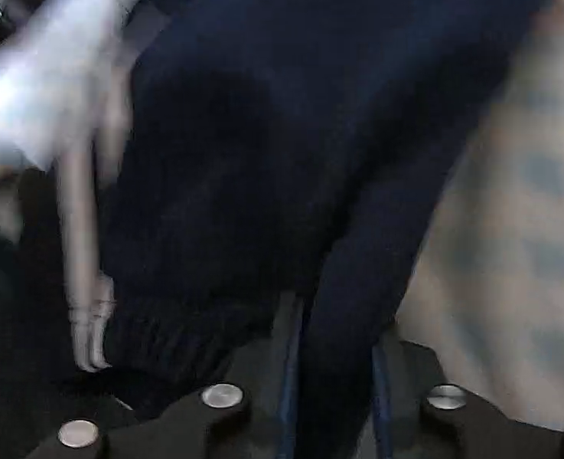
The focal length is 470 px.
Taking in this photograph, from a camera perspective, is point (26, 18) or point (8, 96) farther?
point (26, 18)

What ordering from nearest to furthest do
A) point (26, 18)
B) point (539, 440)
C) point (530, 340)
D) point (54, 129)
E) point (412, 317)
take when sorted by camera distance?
point (539, 440), point (530, 340), point (412, 317), point (54, 129), point (26, 18)

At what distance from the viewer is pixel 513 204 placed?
0.466ft

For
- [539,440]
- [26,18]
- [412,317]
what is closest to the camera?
[539,440]

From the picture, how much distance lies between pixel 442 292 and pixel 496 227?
1.09 inches

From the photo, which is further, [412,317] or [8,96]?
[8,96]

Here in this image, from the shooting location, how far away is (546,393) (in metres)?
0.123

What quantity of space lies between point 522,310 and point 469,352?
0.070 feet

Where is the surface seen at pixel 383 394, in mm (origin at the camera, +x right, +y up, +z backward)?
(19, -32, -85)

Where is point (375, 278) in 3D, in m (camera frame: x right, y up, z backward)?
(0.023, -0.012, -0.114)

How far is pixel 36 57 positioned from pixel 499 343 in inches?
13.99

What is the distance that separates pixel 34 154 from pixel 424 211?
0.826 feet

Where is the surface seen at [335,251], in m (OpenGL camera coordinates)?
(0.014, -0.006, -0.121)

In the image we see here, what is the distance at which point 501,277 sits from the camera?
0.453 feet

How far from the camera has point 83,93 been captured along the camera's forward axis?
0.894 ft

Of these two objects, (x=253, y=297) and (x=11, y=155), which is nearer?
(x=253, y=297)

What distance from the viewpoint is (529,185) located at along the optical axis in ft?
0.463

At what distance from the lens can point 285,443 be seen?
7.7 cm

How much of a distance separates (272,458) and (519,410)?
0.095m

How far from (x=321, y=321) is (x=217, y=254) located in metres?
0.047

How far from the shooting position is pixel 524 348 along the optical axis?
130mm

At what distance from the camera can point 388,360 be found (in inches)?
3.72

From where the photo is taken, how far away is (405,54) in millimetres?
135
